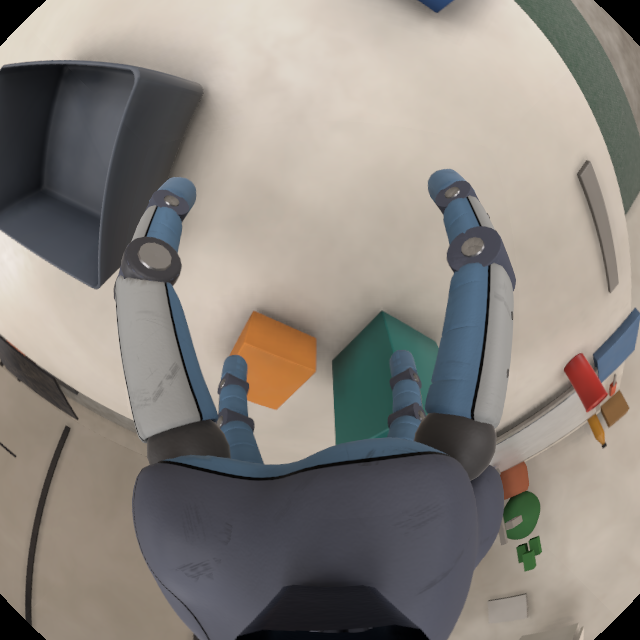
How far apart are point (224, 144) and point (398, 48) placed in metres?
0.161

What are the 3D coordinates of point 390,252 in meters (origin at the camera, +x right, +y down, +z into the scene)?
(0.067, -0.064, 0.228)

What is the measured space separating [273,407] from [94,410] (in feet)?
14.980

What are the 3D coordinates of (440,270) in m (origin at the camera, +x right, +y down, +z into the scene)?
(0.125, -0.051, 0.239)

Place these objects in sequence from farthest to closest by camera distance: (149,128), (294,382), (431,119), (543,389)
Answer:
1. (543,389)
2. (294,382)
3. (431,119)
4. (149,128)

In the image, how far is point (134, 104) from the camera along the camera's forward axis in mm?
72

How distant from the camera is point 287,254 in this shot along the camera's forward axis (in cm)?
23.0

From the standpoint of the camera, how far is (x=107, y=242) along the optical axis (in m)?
0.127

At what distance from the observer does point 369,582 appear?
0.017 meters

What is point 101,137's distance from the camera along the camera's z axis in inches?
5.07

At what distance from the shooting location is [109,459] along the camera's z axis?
2.555 ft

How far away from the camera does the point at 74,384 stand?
422 millimetres

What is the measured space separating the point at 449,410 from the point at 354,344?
0.249 metres

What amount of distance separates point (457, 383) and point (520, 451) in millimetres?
1169

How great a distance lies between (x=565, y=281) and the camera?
23.8 cm

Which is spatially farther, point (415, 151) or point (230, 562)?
point (415, 151)

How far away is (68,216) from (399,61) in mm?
336

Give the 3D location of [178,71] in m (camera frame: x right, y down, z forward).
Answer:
(-0.114, -0.200, 0.109)

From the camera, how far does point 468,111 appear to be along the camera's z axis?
13.4 centimetres

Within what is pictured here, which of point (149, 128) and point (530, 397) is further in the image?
point (530, 397)

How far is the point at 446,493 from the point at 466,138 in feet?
0.794

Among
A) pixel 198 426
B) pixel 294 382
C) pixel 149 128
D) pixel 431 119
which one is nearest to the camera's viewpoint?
pixel 198 426

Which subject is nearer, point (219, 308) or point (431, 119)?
point (431, 119)
